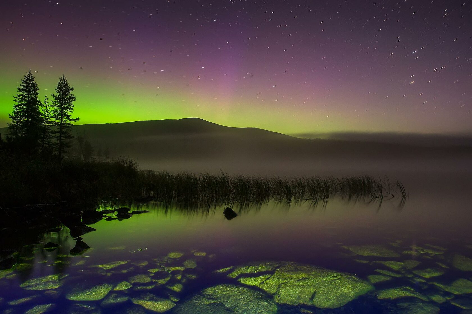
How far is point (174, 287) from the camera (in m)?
5.711
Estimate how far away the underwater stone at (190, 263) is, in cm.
710.5
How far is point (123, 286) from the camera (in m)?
5.684
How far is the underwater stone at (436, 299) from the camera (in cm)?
543.8
